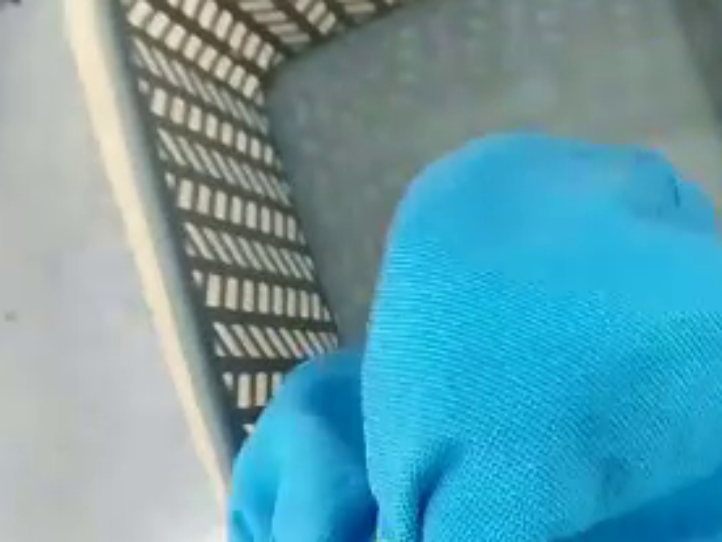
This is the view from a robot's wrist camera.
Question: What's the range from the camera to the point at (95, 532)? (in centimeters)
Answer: Approximately 141.4 cm.

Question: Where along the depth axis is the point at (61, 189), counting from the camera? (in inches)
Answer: Approximately 58.8 in.

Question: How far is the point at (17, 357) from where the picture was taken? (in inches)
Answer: Approximately 58.7 in.

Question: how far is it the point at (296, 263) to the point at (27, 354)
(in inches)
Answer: Approximately 48.1 in.

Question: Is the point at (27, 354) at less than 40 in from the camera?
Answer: No.

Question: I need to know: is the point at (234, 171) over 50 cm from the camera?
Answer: No.

